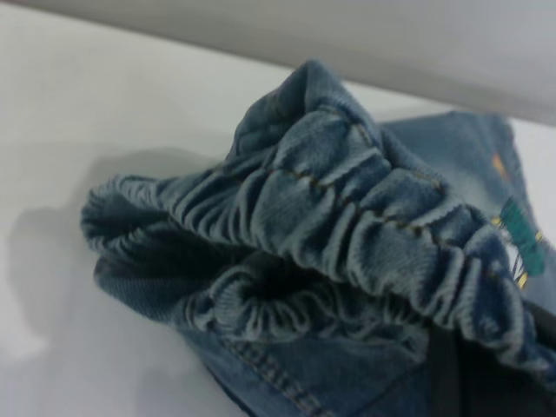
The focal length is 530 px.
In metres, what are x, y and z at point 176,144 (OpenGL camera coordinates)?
(-0.059, 0.038, -0.291)

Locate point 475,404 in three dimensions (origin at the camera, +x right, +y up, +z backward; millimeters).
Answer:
(30, -29, -83)

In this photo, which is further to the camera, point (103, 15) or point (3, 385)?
point (103, 15)

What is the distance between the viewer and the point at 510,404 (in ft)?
0.273

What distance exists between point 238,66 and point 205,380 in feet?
0.626

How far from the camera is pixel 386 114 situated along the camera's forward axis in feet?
1.431

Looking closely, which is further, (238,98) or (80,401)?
(238,98)

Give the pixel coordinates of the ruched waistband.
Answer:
(348, 200)

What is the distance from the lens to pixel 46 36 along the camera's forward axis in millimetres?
259

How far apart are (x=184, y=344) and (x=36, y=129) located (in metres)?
0.123

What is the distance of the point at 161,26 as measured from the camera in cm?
35.4

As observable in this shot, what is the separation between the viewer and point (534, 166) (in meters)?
0.591

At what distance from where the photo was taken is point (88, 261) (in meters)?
0.244

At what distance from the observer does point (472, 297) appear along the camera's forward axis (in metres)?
0.114

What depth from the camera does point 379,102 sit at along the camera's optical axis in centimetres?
43.5

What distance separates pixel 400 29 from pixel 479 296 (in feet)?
1.287

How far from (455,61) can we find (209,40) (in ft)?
0.909
